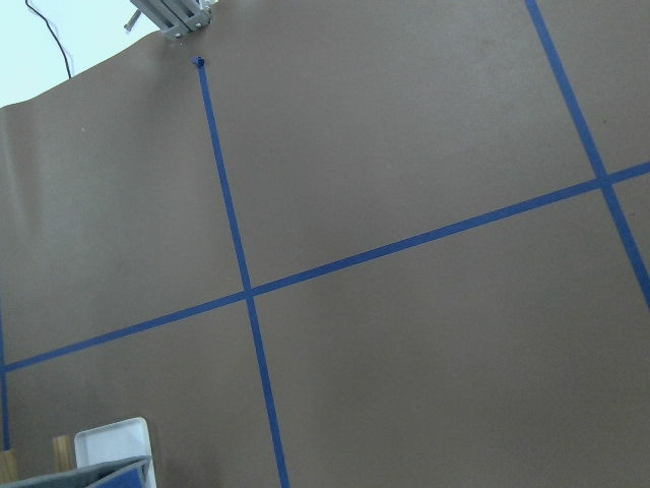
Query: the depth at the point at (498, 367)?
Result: About 0.459 m
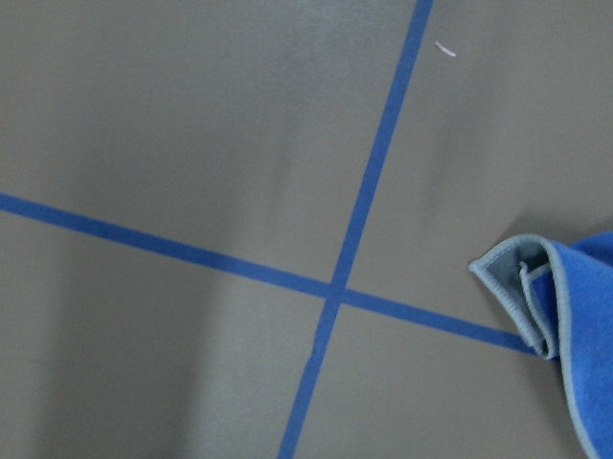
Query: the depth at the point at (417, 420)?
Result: About 0.295 m
